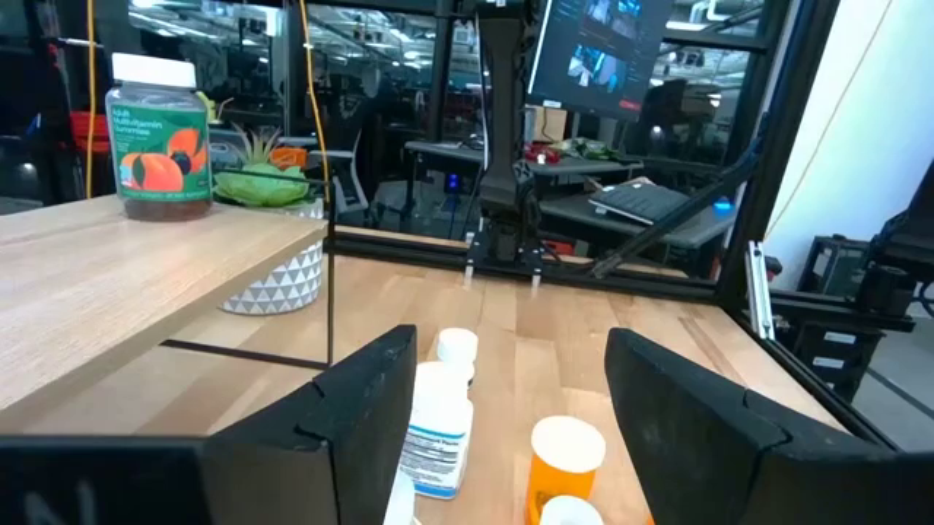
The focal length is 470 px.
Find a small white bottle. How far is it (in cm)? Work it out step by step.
Location: (432, 461)
Edges: (427, 494), (450, 365)
Size in pixels = sqrt((450 - 427)^2 + (494 - 365)^2) = 131 px
Physical size: about 8.9 cm
Depth = focal length * physical size / size in pixels = 470 * 8.9 / 131 = 31.9 cm
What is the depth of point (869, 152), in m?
3.33
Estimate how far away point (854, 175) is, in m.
3.39
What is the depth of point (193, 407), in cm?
38.5
